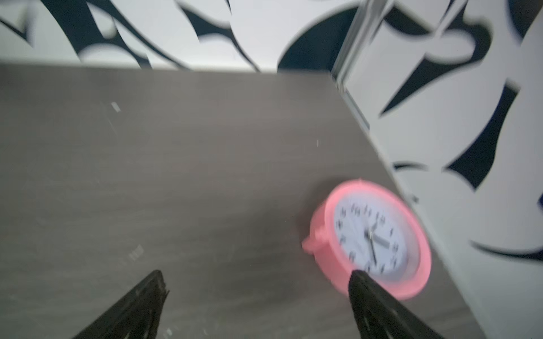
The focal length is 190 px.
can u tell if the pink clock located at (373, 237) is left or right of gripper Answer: Right
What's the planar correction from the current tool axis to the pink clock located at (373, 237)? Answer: 11.0 cm to the right, then 5.3 cm down
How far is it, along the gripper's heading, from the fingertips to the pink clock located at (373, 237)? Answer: 8.1 cm
